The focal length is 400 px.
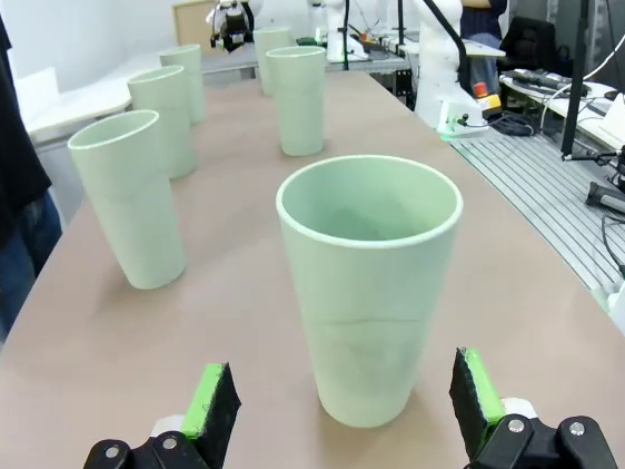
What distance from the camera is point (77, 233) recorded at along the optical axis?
488 millimetres

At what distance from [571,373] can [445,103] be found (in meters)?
0.88

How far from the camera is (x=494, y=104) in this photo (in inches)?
43.72

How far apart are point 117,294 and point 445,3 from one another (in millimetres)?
903

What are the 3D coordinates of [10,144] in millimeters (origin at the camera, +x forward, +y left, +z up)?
(638, 607, 186)

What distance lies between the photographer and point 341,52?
212.2cm

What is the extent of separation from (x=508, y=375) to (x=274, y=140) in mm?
541

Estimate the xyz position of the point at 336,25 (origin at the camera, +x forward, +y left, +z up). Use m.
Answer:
(2.073, -0.133, 1.181)

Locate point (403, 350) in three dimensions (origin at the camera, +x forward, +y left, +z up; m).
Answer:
(0.200, -0.047, -0.060)

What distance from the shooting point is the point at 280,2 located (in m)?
3.21

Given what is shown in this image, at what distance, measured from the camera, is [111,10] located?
2919 mm

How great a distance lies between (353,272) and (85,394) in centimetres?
26.2

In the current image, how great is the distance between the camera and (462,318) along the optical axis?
33.0cm

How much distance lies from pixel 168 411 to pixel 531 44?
10.678ft

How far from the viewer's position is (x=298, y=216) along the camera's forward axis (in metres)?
0.21

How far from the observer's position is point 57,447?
0.24 meters

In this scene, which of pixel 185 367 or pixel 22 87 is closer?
pixel 185 367

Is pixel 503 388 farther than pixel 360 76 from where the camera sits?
No

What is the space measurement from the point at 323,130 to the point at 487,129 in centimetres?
67.0

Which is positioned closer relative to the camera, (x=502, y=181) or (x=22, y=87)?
(x=502, y=181)

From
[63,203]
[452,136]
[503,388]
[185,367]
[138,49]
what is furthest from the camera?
[138,49]

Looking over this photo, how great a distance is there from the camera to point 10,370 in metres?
0.29

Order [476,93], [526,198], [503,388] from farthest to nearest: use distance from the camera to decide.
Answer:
[476,93]
[526,198]
[503,388]
